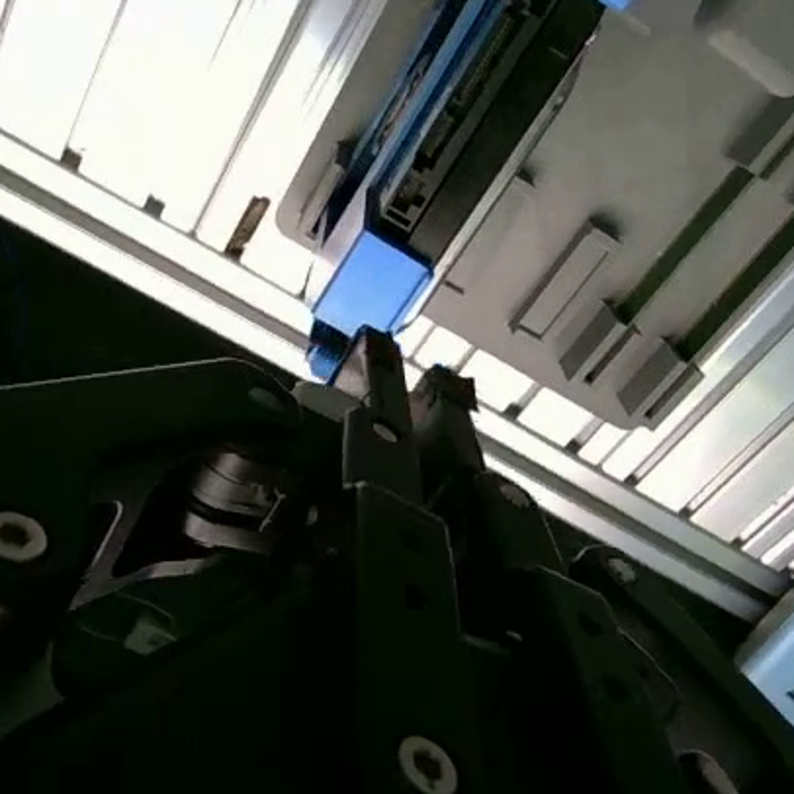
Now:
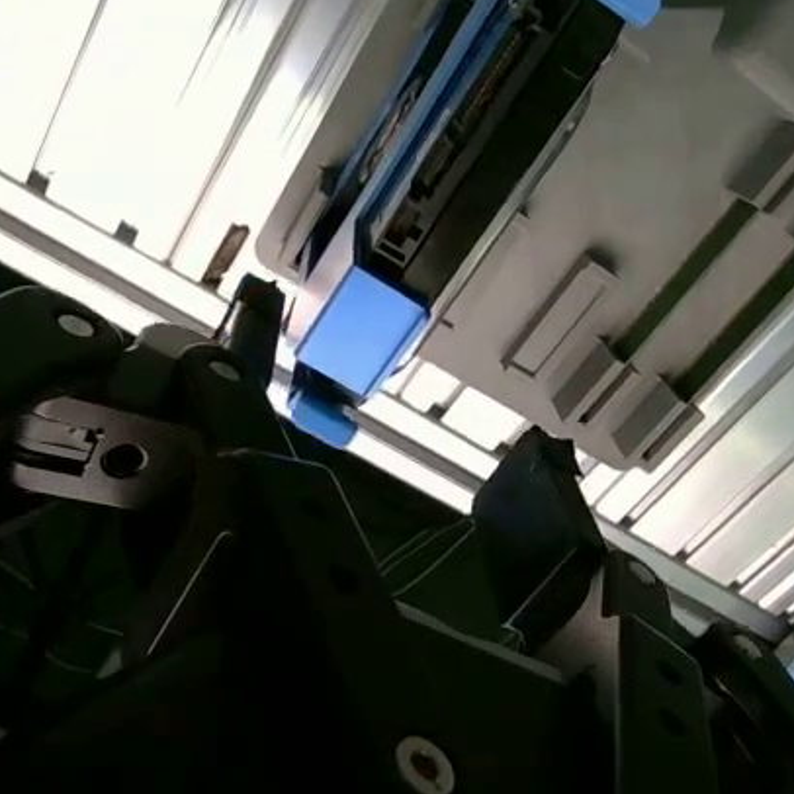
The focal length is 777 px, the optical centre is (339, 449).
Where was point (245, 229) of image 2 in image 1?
[265, 201]
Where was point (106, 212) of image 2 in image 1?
[135, 186]
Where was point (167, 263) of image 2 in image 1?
[192, 234]
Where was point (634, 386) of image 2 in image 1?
[637, 347]
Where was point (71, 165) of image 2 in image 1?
[103, 145]
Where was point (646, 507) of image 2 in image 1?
[651, 465]
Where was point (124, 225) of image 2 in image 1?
[152, 199]
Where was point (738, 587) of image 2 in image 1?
[741, 543]
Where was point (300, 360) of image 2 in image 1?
[317, 318]
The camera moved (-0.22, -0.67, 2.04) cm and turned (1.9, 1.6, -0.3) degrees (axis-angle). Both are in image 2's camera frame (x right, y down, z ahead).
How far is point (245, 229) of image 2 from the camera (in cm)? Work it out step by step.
In image 1: (265, 201)
Lens distortion: small
With the camera's turn undone = (265, 201) rotated by (-1.9, -1.6, 0.3) degrees = (245, 228)
Disparity in y = 228 - 229 = -1 px, too small to triangulate
Depth by eye ~ 32.4 cm
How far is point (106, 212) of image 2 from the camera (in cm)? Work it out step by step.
In image 1: (135, 186)
Lens distortion: small
With the camera's turn undone = (135, 186) rotated by (-1.9, -1.6, 0.3) degrees = (115, 211)
Disparity in x = 115 - 106 = 9 px, too small to triangulate
Depth by eye ~ 32.0 cm
